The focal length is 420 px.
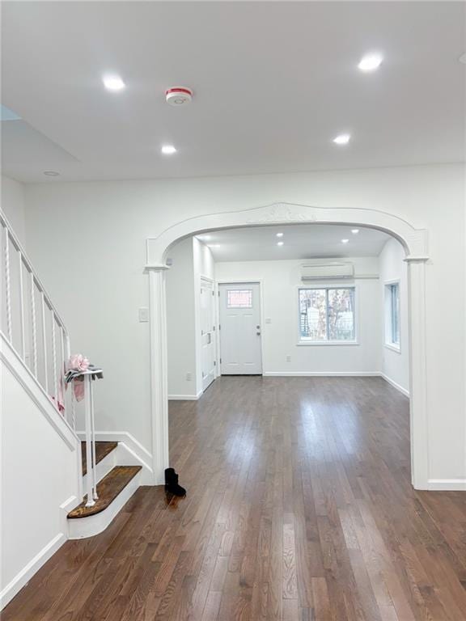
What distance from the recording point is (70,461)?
114 inches

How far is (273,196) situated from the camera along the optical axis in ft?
11.7

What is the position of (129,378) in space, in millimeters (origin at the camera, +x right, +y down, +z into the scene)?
(-903, 591, 3678)

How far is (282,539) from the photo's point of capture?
2689 millimetres

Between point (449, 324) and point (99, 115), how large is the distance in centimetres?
296

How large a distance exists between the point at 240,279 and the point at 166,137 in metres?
6.08

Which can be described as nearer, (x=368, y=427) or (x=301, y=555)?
(x=301, y=555)

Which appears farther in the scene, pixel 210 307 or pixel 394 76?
pixel 210 307

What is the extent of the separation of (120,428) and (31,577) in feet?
4.62

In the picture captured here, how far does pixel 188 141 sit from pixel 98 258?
4.66 feet

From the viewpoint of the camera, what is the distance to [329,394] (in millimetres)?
7000

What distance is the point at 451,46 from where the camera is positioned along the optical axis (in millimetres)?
1872

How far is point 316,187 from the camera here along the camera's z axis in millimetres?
3529

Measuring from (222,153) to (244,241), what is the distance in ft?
14.4

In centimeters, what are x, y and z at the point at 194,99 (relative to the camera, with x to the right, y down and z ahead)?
(-21, -115, 228)

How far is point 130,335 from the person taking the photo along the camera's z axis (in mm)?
3676

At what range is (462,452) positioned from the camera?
338 centimetres

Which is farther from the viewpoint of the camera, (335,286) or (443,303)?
(335,286)

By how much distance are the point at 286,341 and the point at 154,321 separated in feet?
17.8

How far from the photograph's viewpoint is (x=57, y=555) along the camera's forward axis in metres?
2.60

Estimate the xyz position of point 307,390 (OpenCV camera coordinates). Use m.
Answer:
(1.30, 1.40, 7.29)

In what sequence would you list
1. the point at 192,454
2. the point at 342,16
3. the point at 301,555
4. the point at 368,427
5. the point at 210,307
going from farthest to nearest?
the point at 210,307 > the point at 368,427 > the point at 192,454 > the point at 301,555 > the point at 342,16

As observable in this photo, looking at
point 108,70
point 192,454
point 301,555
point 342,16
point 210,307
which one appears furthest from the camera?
point 210,307
